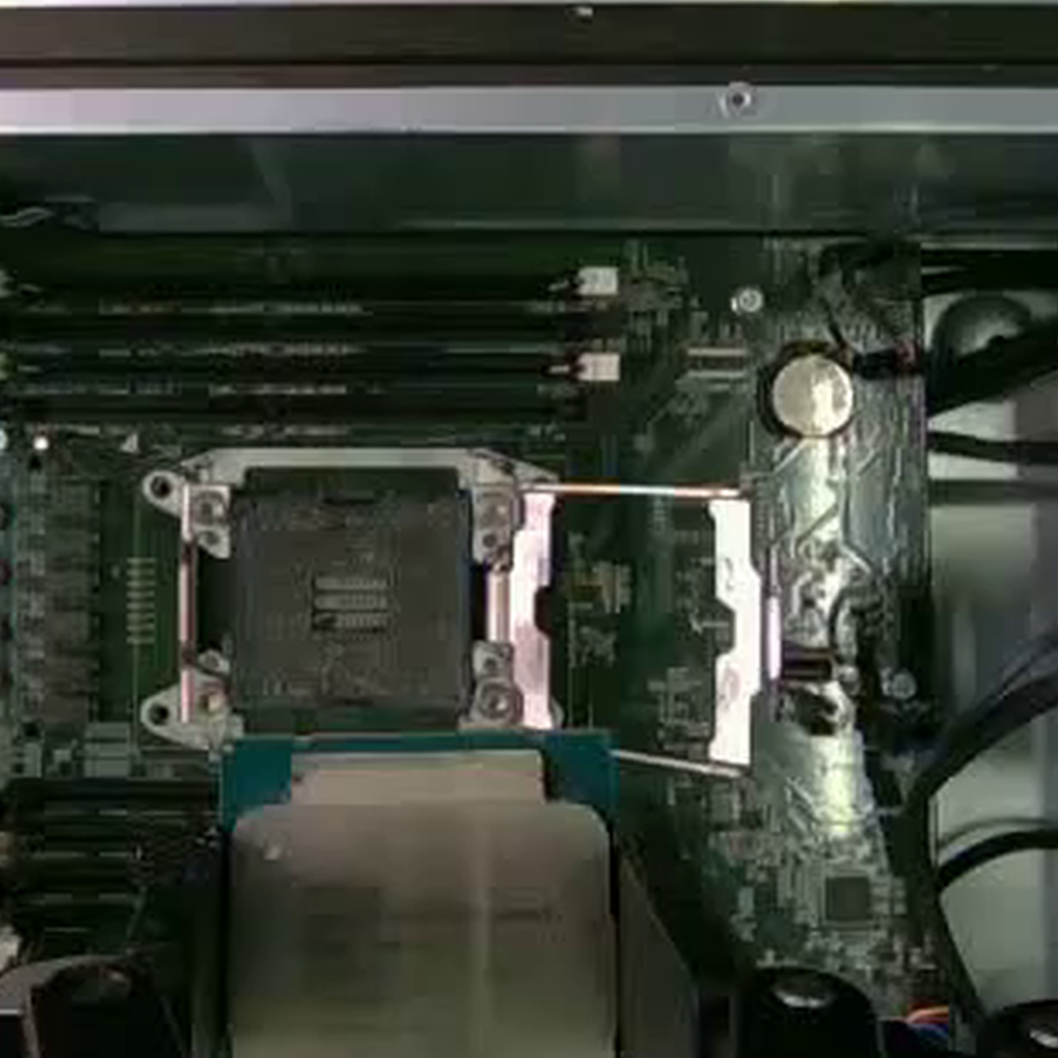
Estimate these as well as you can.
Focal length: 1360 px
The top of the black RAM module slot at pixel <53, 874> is 2.1 cm above the table.
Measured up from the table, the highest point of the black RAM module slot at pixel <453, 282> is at 2.0 cm.
